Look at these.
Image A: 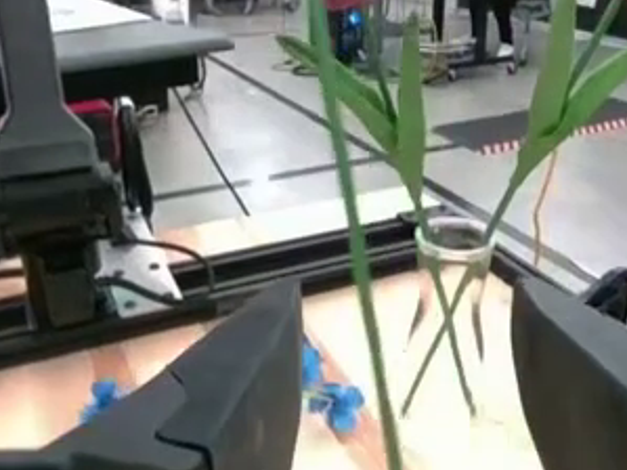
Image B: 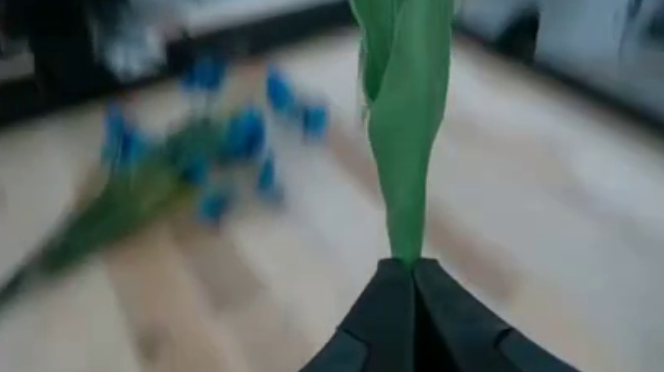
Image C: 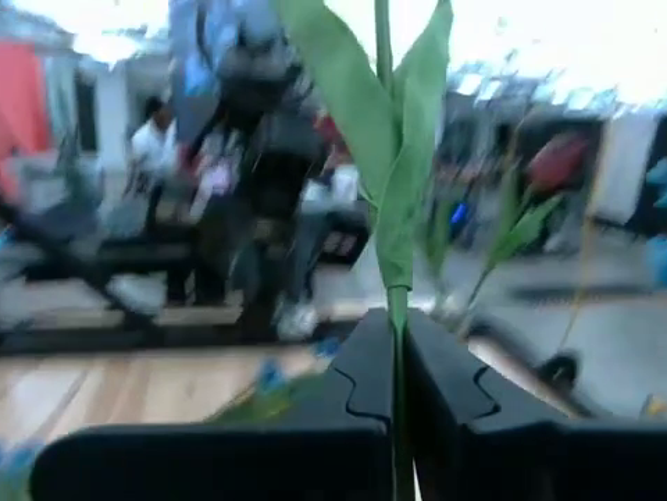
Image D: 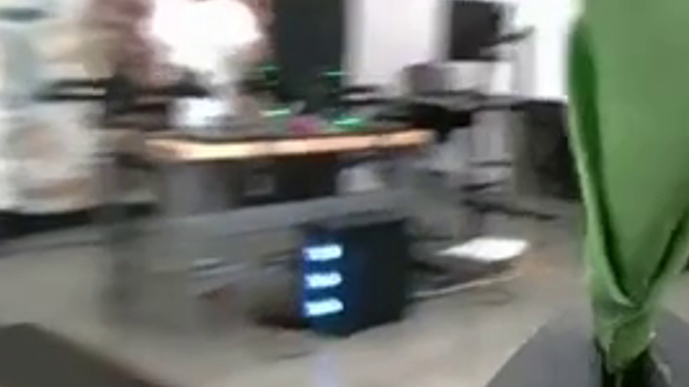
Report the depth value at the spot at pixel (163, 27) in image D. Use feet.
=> 13.1 feet
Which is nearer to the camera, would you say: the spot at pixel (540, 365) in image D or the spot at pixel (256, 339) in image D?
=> The spot at pixel (540, 365) in image D
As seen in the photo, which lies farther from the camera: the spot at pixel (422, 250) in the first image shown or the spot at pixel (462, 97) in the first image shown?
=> The spot at pixel (462, 97) in the first image shown
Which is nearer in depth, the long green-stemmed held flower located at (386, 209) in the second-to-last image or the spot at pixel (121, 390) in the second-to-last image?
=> The long green-stemmed held flower located at (386, 209) in the second-to-last image
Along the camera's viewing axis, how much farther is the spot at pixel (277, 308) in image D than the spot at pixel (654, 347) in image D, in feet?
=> 13.4 feet
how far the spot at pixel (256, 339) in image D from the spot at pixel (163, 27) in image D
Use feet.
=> 4.8 feet
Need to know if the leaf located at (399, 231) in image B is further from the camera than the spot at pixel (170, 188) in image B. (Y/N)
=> N
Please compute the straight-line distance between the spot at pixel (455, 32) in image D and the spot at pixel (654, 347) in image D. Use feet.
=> 13.8 feet
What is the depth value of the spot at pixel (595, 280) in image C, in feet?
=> 14.1 feet
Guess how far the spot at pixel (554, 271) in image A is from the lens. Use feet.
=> 8.1 feet
